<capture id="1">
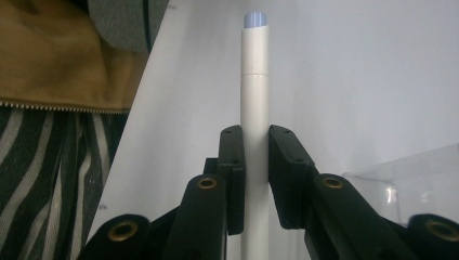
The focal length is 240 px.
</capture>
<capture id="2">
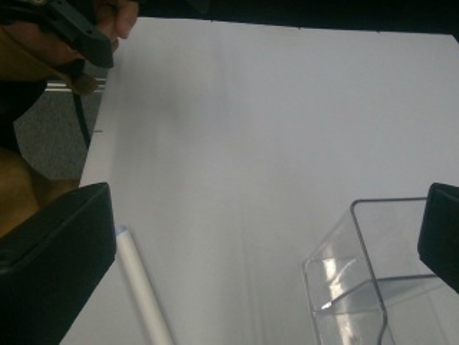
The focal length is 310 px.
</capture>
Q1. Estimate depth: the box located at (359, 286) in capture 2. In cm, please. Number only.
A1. 17.0

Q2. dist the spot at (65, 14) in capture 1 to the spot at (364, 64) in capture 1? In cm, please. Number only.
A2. 35.0

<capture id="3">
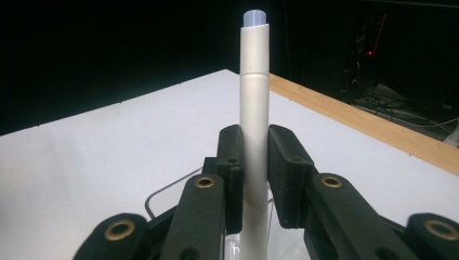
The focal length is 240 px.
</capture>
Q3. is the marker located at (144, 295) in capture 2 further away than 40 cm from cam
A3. no

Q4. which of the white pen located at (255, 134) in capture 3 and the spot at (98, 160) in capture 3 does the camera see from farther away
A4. spot at (98, 160) in capture 3

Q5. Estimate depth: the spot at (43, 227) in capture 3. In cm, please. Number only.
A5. 23.1

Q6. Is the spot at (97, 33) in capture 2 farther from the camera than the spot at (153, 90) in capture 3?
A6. no

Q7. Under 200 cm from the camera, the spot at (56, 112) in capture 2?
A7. yes

